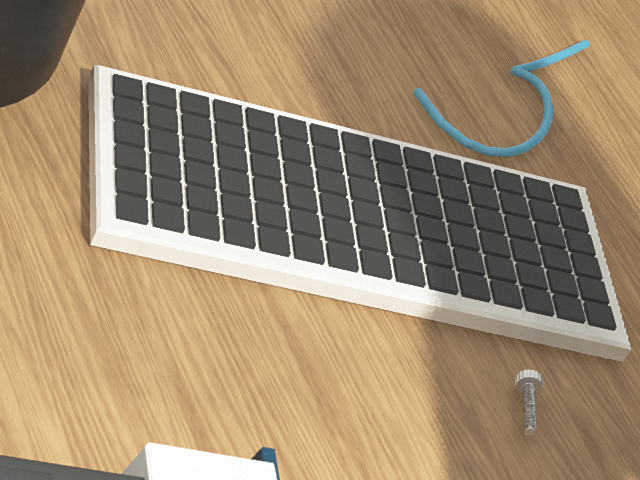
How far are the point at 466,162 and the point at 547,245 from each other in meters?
0.07

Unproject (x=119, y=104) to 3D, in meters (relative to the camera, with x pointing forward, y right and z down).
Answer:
(1.019, -0.105, -0.071)

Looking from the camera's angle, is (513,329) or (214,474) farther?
(513,329)

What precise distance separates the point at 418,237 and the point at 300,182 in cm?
7.0

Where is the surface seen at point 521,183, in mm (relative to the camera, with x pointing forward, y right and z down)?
(1110, 115, -32)

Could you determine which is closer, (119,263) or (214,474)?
(214,474)

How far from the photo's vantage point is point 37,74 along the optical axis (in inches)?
39.82

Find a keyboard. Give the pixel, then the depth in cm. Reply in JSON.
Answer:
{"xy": [345, 215], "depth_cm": 102.6}

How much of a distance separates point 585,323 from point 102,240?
0.884 feet

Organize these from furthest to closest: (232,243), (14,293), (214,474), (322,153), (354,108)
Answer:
(354,108) → (322,153) → (232,243) → (14,293) → (214,474)

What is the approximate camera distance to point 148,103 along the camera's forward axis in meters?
1.03

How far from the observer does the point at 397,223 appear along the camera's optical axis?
1.04 m

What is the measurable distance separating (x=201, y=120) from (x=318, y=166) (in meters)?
0.07

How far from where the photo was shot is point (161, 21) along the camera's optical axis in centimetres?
111.6

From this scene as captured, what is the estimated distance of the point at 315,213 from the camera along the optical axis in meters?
1.02

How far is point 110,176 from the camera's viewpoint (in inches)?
38.56

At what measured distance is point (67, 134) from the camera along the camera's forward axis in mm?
1012

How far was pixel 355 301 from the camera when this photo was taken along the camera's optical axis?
1.00m
